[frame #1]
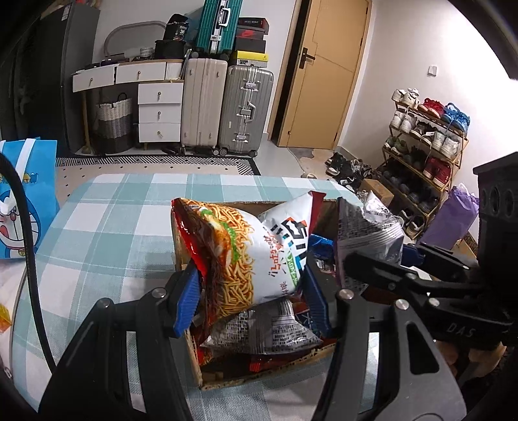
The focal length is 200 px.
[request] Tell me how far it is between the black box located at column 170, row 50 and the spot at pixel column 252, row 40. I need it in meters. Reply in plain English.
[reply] About 0.75 metres apart.
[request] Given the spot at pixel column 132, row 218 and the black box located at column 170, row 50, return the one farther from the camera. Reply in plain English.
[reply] Farther: the black box located at column 170, row 50
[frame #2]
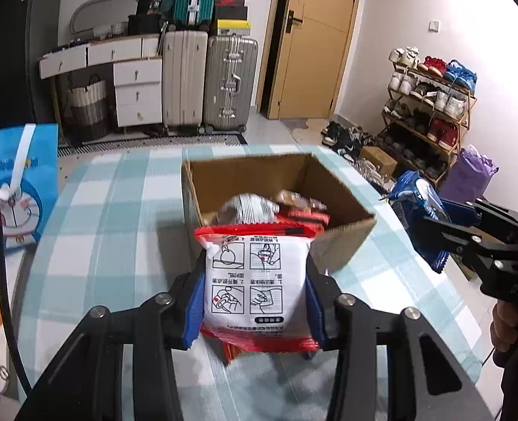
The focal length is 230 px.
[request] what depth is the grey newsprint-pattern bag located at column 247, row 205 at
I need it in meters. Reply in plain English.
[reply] Depth: 0.27 metres.
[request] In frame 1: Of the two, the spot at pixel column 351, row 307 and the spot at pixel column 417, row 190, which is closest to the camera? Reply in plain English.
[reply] The spot at pixel column 351, row 307 is closer to the camera.
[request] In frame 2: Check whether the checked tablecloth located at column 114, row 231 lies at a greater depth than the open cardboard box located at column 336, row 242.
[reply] yes
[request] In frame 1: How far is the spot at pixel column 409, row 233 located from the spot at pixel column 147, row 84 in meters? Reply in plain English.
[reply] Somewhere around 2.62 metres.
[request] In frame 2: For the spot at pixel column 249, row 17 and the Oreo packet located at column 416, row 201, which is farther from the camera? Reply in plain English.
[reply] The more distant is the spot at pixel column 249, row 17.
